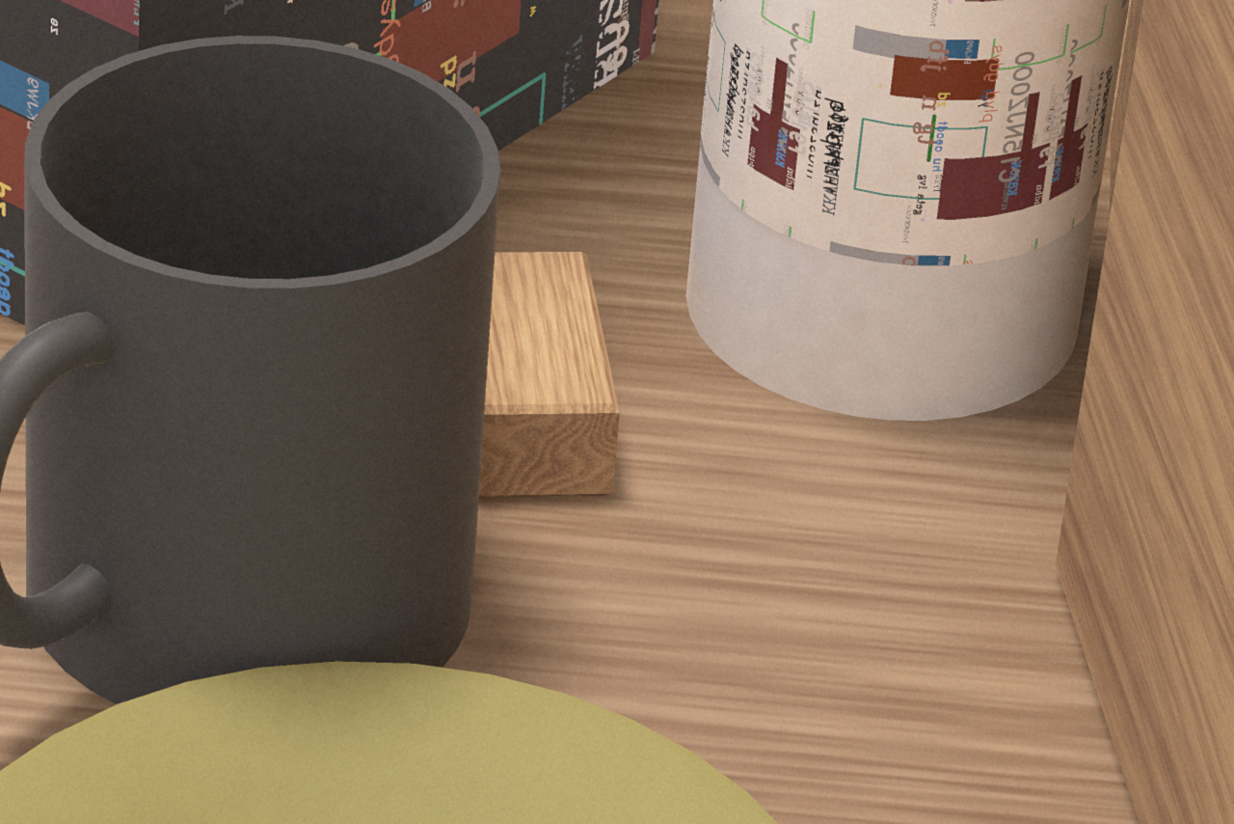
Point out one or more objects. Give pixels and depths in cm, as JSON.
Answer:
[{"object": "block", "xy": [547, 382], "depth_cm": 95.7}]

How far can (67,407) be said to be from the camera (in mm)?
868

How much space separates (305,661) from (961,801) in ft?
0.425

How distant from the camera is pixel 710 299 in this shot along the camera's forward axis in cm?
100.8

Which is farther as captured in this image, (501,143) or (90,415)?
(501,143)

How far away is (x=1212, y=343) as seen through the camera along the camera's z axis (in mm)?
829

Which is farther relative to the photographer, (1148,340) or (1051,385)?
(1051,385)

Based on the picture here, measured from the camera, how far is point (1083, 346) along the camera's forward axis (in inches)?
40.33

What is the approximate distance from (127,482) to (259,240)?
8.3cm

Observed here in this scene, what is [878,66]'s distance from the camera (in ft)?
3.106

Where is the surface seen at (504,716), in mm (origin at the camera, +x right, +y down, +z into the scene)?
(-21, 58, 874)

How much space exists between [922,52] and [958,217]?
0.136 ft

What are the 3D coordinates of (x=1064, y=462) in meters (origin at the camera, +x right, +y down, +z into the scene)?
(0.096, 0.011, 0.987)

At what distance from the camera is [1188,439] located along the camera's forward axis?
846mm

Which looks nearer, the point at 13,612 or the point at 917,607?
the point at 13,612

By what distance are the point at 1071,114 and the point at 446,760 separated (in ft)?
0.672

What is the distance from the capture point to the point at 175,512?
2.838 ft

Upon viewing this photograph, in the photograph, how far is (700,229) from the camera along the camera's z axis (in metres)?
1.008
